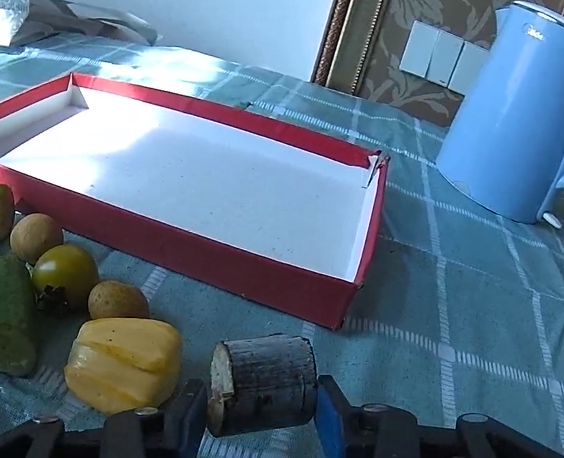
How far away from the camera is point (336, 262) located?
0.30 metres

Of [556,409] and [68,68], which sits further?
[68,68]

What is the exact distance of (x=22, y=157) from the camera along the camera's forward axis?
320mm

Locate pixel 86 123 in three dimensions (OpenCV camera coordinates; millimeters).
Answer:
(-177, -101, 386)

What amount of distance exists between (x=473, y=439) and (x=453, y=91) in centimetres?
73.6

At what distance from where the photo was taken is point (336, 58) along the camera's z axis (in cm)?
71.2

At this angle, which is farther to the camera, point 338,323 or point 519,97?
point 519,97

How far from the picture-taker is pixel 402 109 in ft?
2.44

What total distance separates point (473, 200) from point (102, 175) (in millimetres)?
374

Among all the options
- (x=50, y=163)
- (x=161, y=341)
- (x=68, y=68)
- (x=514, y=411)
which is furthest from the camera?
(x=68, y=68)

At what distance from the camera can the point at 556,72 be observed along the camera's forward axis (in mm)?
390

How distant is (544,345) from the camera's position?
11.45 inches

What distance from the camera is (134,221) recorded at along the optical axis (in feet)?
0.80

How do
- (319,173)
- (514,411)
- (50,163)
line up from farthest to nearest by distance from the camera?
(319,173), (50,163), (514,411)

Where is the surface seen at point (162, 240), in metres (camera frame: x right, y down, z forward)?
(-0.065, 0.006, 0.245)

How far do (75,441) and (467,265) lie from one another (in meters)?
0.34

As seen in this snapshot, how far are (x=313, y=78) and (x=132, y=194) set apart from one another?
50.5cm

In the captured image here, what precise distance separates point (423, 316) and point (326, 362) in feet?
0.28

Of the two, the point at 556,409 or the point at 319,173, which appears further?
the point at 319,173

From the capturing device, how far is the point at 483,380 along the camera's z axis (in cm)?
25.0

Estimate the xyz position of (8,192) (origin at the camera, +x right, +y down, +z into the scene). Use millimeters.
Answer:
(-164, -26, 241)

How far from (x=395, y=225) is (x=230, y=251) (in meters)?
0.18

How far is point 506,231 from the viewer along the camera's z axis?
0.43 metres
